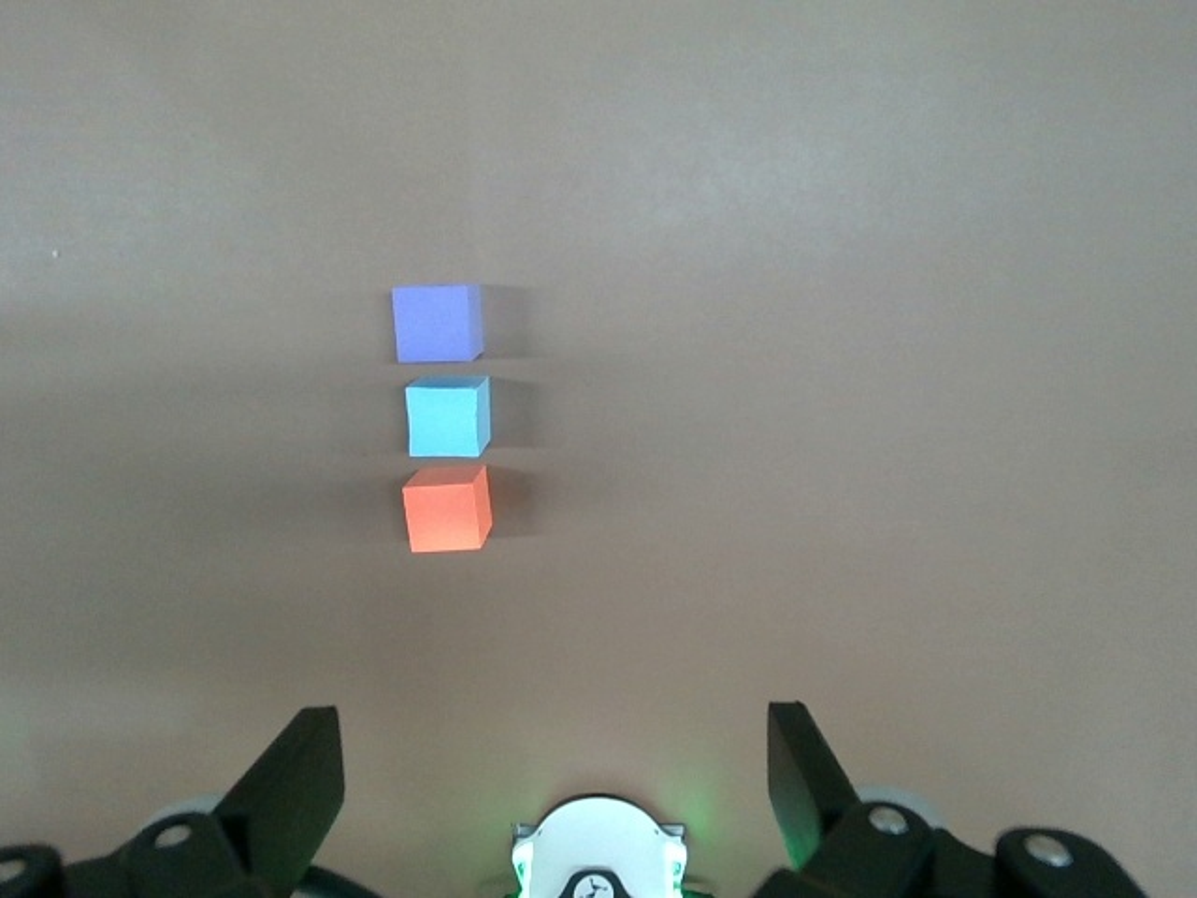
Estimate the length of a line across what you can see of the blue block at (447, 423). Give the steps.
Physical size ≈ 6.5 cm
Edges: (447, 378), (447, 455)
Size in the image = 455 - 378 = 77 px
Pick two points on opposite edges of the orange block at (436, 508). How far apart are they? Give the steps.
Physical size ≈ 7.2 cm
Edges: (406, 511), (490, 505)
Size in the image = sqrt((490 - 406)^2 + (511 - 505)^2) = 84 px
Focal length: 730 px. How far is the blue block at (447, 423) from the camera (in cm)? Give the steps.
Distance from the camera = focal length * physical size / size in the image = 730 * 6.5 / 77 = 61.6 cm
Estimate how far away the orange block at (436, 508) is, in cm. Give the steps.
Distance from the camera = focal length * physical size / size in the image = 730 * 7.2 / 84 = 62.6 cm
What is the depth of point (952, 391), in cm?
63.7
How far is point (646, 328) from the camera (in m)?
0.630
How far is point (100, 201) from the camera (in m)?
0.611
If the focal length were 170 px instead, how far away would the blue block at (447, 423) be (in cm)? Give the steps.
Distance from the camera = focal length * physical size / size in the image = 170 * 6.5 / 77 = 14.4 cm
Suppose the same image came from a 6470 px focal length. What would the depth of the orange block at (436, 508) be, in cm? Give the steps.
Distance from the camera = focal length * physical size / size in the image = 6470 * 7.2 / 84 = 554.6 cm
